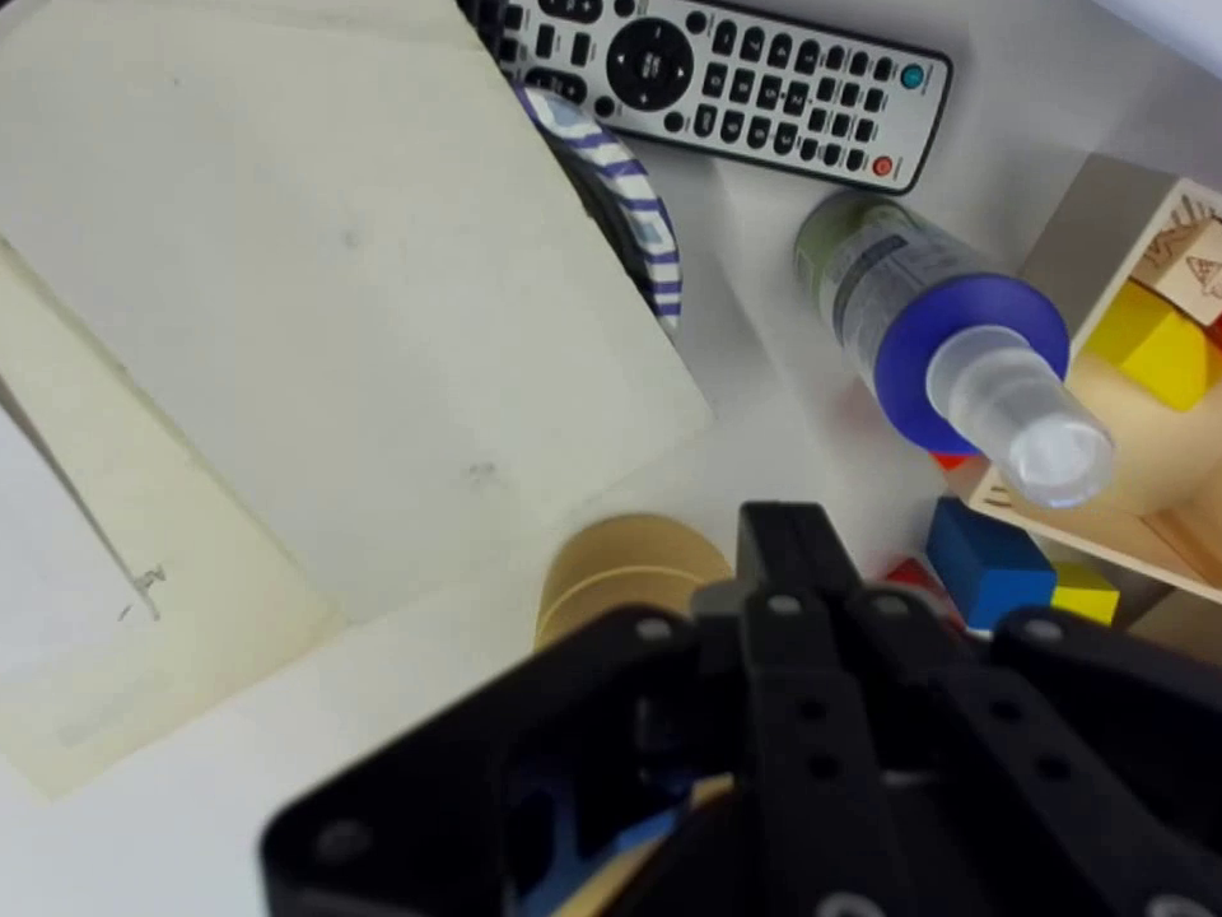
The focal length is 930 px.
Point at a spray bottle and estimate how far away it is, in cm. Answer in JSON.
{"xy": [909, 306], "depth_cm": 26.8}
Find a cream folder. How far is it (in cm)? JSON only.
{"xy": [336, 280], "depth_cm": 33.0}
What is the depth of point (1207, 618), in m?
0.429
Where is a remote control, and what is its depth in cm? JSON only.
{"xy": [754, 88], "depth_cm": 33.0}
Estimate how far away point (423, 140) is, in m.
0.315
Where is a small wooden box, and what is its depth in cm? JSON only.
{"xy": [1136, 545], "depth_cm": 39.7}
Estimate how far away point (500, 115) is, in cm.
31.3
